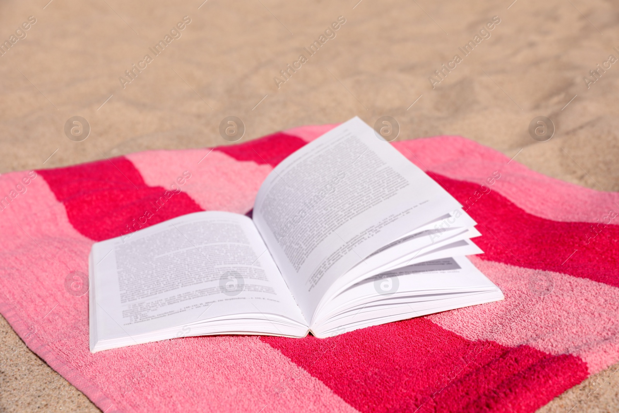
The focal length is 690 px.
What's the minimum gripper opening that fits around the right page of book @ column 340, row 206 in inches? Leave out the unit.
4.6
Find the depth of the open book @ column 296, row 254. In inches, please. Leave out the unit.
18.5
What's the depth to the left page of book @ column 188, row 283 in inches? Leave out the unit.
18.1
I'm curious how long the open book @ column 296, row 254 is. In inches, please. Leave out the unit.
10.2
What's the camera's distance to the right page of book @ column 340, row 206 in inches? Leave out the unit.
18.8
